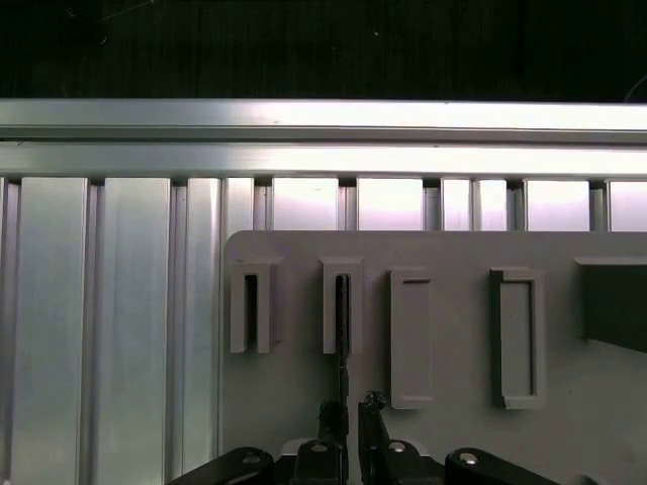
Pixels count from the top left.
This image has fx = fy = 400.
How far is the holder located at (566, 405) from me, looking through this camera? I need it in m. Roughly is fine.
Somewhere near 0.18 m.
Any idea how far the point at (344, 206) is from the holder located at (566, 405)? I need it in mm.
Estimated: 135 mm.
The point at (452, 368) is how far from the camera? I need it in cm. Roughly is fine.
I'd say 18 cm.
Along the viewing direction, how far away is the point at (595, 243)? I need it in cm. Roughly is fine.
Looks like 18 cm.
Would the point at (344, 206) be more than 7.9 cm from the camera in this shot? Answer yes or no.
Yes
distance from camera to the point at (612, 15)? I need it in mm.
Roughly 1043 mm.
